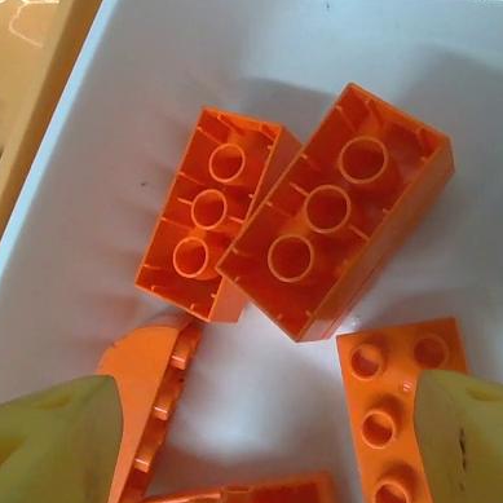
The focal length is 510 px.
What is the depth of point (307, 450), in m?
0.151
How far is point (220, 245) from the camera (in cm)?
15.5
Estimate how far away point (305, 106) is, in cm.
17.6
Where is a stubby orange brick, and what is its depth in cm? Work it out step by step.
Location: (237, 155)
Edge pixels: (184, 308), (256, 121)
Size in pixels = √((256 − 184)² + (308 − 121)²) = 200 px
Real size ≈ 6.1 cm
Depth = focal length × real size ÷ size in pixels = 510 × 6.1 ÷ 200 = 15.6 cm
